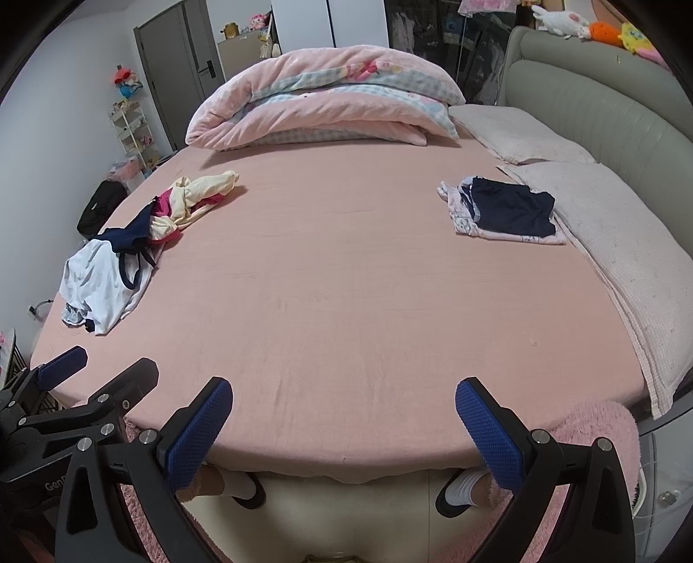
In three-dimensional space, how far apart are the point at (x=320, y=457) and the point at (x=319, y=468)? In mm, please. about 23 mm
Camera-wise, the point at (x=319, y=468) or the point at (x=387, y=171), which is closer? the point at (x=319, y=468)
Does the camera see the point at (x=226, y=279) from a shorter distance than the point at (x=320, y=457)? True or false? false
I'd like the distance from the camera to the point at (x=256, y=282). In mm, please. about 417 mm
